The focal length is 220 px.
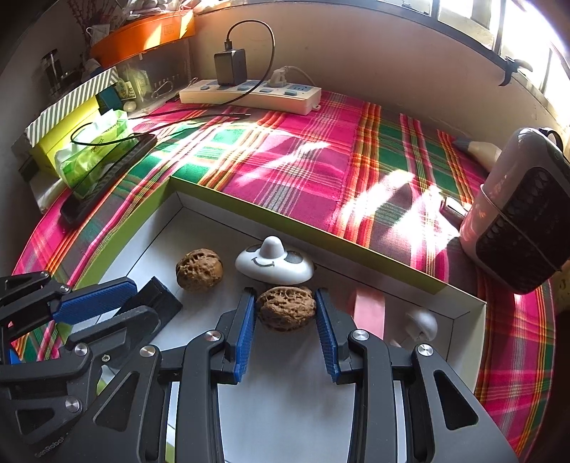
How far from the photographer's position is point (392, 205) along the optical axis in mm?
178

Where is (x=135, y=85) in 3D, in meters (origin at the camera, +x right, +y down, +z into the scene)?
(-0.320, -0.334, 0.305)

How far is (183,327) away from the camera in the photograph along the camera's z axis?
12.0 centimetres

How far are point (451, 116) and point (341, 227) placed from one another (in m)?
0.38

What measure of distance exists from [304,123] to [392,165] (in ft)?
0.41

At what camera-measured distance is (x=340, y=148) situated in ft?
0.74

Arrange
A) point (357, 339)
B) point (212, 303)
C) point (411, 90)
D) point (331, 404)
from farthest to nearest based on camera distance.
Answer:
1. point (411, 90)
2. point (212, 303)
3. point (331, 404)
4. point (357, 339)

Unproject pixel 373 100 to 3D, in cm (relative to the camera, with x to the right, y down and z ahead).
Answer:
(17.8, -27.3, 34.4)

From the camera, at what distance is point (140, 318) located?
0.09m

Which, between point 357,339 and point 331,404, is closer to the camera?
point 357,339

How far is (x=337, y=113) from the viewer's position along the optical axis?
0.28 meters

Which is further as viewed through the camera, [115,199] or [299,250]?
[115,199]

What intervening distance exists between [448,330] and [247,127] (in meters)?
0.29

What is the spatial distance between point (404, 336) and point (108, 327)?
16.7 centimetres

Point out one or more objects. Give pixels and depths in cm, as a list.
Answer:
- white knob (422,322): 9.8 cm
- pink strip (369,310): 10.5 cm
- white smiley-face toy (274,264): 11.4 cm
- loose walnut (200,269): 11.7 cm

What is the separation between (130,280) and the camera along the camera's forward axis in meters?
0.11

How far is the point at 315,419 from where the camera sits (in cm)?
9.1

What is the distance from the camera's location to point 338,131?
25.0 cm
